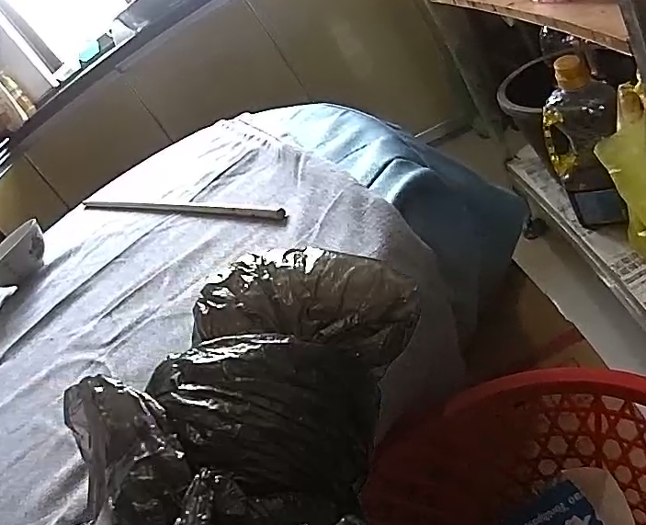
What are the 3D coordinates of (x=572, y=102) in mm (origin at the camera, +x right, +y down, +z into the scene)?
(359, -234, 731)

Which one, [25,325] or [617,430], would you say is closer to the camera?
[617,430]

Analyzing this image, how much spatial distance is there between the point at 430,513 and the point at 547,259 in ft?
3.207

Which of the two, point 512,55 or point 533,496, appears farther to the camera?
point 512,55

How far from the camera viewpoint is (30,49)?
6.609ft

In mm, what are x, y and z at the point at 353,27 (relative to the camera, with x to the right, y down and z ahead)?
(108, -683, 1547)

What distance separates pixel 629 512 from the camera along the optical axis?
25.4 centimetres

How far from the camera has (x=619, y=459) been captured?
0.260 meters

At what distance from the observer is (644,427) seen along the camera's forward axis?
239 mm

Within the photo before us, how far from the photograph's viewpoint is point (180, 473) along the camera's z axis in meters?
0.104

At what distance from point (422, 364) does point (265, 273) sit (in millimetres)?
163

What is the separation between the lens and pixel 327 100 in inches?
64.76

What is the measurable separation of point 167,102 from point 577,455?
5.188ft

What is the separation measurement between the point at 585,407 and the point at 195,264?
31.3 centimetres

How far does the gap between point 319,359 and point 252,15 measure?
5.212 ft

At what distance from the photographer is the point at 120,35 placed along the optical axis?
6.424 ft

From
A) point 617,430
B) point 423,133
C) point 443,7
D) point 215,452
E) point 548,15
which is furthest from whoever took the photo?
point 423,133

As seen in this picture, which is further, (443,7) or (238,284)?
(443,7)

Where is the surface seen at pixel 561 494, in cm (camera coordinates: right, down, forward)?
(12.6, 11.0, 25.3)

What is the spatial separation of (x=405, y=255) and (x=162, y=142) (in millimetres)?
1514

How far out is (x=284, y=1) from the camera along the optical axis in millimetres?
1508

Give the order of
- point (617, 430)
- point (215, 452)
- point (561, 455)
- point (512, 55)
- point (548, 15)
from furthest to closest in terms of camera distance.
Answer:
1. point (512, 55)
2. point (548, 15)
3. point (561, 455)
4. point (617, 430)
5. point (215, 452)

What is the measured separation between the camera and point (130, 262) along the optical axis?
536 millimetres
